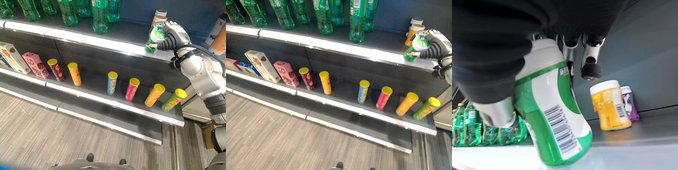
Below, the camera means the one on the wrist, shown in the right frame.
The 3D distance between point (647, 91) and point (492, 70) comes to 0.372 meters.
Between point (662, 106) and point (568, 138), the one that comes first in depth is point (568, 138).
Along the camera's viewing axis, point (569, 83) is 0.086 meters out.
